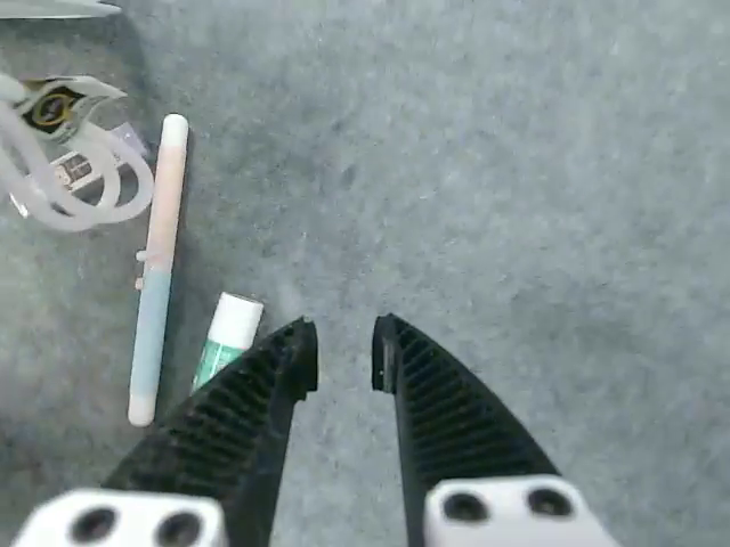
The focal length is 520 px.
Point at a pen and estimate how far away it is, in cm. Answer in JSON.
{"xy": [154, 267], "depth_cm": 23.2}
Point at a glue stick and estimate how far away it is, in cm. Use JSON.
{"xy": [227, 335], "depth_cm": 22.7}
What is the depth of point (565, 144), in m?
0.254
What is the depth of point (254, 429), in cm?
9.6
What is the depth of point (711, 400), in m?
0.253
